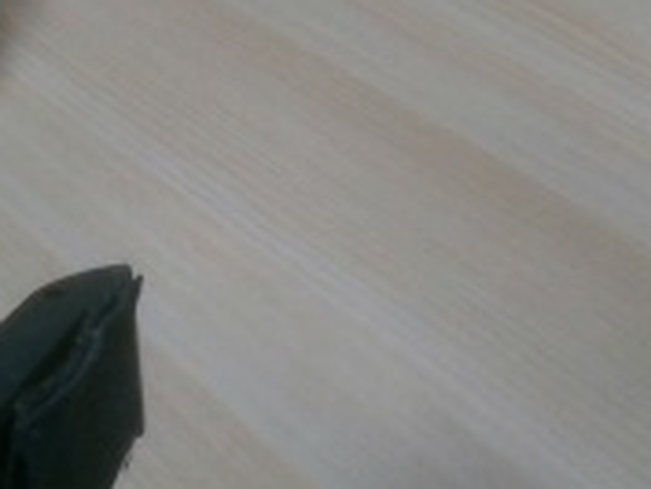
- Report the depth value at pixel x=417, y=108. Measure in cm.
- 18.8 cm
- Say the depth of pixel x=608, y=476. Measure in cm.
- 13.6 cm
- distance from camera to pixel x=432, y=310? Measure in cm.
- 15.7 cm
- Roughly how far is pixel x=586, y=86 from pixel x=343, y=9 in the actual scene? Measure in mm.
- 66 mm
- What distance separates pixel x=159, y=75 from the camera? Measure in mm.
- 202 mm
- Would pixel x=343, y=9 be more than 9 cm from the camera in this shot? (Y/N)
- Y
